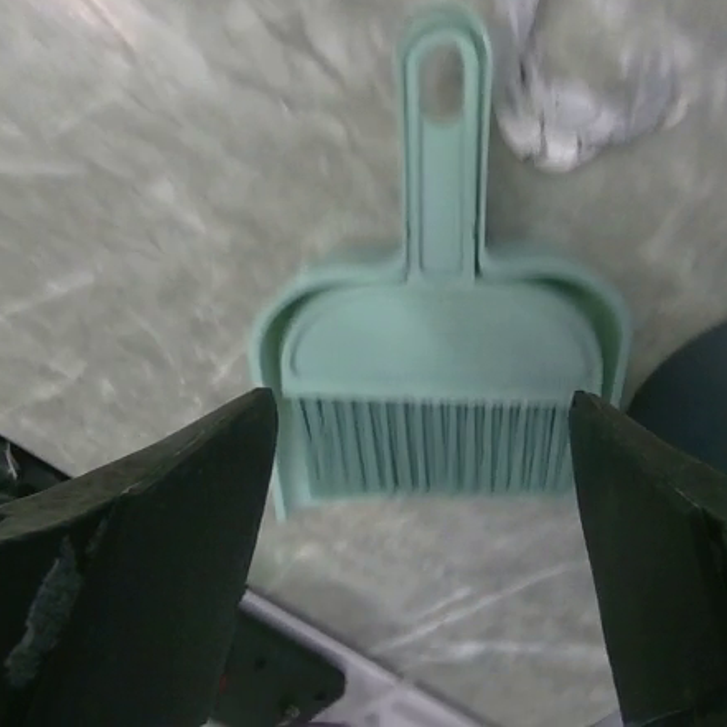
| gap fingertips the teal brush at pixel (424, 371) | 4 inches |
